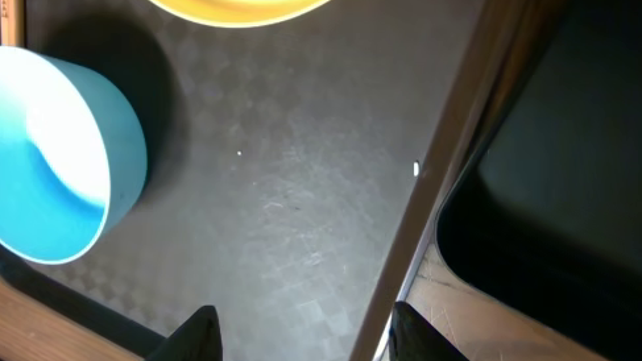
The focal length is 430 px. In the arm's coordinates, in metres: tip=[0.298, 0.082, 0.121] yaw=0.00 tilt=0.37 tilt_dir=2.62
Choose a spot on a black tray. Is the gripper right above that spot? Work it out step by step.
Black tray: at (554, 239)
Spot straight below the gripper: (381, 193)
Offset right in the picture: about 0.080 m
Offset up in the picture: about -0.014 m
Picture right, in the arm's axes = (cos(yaw), sin(yaw)) = (cos(0.00), sin(0.00)) = (1.000, 0.000)
Picture up, in the arm's axes = (-sin(yaw), cos(yaw)) = (0.000, 1.000)
Move = offset right * picture right + offset up * picture up = 0.080 * (1.000, 0.000) + (-0.014) * (0.000, 1.000) = (0.080, -0.014) m
Target = tip + move = (0.298, 0.082) + (0.080, -0.014) = (0.378, 0.068) m
Distance to move = sqrt(0.080^2 + (-0.014)^2) = 0.081 m
Lined up (within 0.02 m)? 0.081 >= 0.02, so no
